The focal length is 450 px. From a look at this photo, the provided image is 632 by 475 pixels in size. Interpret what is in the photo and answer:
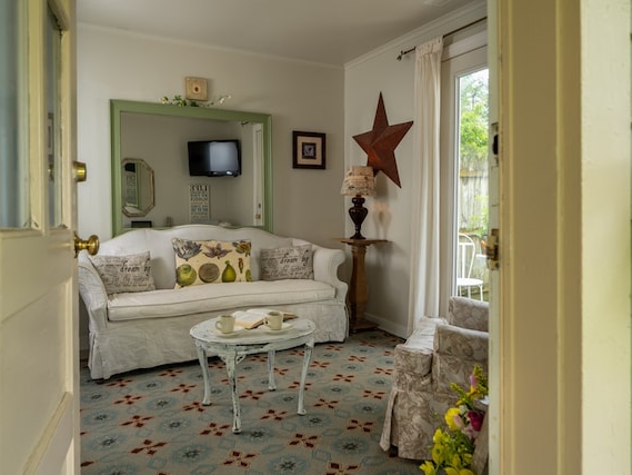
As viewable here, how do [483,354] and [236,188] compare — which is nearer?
[483,354]

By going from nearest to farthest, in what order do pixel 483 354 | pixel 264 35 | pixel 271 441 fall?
pixel 483 354 < pixel 271 441 < pixel 264 35

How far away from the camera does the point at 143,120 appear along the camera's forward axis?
3.93 m

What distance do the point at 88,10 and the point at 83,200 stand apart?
1.44 m

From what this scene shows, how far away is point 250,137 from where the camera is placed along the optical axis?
4.37 metres

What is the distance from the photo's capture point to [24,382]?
558 mm

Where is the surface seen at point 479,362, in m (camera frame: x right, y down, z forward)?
(0.61, 0.46, 1.69)

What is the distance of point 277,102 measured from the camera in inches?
175

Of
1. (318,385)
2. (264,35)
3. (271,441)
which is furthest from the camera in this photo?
(264,35)

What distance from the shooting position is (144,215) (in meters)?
3.97

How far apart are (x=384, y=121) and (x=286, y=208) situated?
1.27 m

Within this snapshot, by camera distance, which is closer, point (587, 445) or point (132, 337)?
point (587, 445)

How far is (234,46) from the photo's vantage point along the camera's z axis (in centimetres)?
414

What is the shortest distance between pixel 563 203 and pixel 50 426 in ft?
2.77

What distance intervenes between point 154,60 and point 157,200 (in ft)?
3.97

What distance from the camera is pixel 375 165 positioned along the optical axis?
4303 millimetres

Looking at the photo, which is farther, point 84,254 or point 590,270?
point 84,254

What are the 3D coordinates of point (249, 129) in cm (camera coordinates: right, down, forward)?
(-64, -104, 436)

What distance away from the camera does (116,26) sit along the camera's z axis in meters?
3.68

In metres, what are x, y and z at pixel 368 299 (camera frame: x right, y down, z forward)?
(0.52, 0.62, 4.51)

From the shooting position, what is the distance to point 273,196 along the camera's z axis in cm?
449

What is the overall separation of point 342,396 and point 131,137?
2.78 meters

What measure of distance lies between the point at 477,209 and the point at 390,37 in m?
1.70
